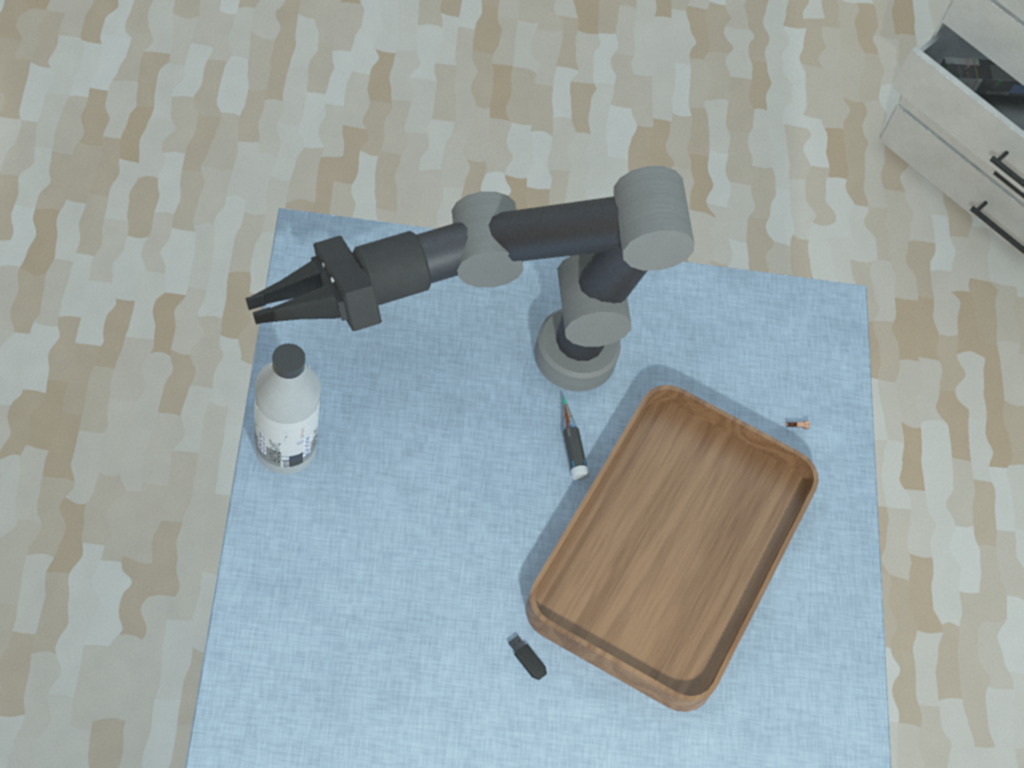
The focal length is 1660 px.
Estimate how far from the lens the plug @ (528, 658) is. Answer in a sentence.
Measured from the camera, the plug @ (528, 658) is 156 cm away.
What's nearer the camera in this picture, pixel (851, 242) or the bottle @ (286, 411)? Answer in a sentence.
Between the bottle @ (286, 411) and pixel (851, 242), the nearer to the camera turns out to be the bottle @ (286, 411).
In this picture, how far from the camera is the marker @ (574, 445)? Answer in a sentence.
Along the camera's viewing axis, the marker @ (574, 445) is 167 cm out.
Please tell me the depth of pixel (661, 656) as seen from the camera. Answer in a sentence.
Pixel (661, 656) sits 159 cm from the camera.
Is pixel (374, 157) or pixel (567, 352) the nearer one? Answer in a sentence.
Depth-wise, of pixel (374, 157) and pixel (567, 352), the nearer is pixel (567, 352).
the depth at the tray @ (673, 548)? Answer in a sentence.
The camera is separated from the tray @ (673, 548) by 164 cm.
